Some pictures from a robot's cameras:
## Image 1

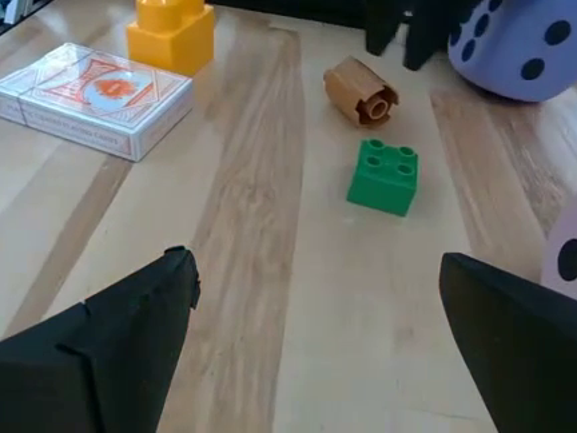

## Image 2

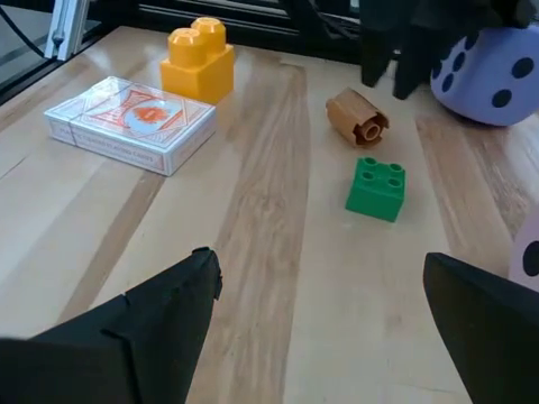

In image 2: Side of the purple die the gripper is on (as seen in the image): left
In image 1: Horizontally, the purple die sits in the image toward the right.
